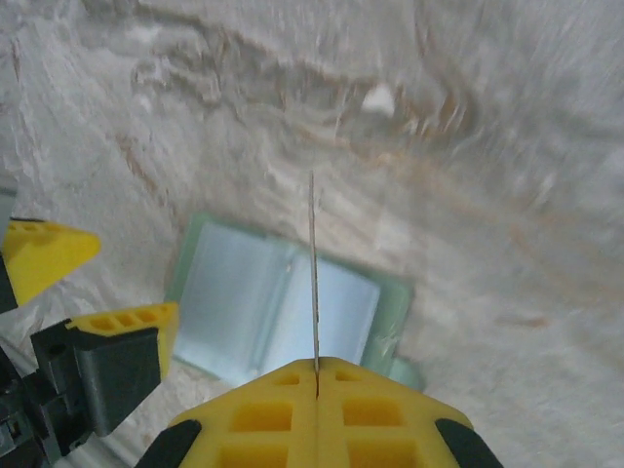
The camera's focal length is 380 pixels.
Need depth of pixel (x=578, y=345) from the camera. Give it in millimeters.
179
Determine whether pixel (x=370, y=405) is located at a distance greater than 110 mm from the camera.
no
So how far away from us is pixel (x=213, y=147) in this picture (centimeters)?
28.2
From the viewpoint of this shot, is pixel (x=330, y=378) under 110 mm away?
yes
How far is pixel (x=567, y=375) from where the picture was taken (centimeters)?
18.0
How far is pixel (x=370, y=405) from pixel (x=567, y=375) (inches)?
6.2
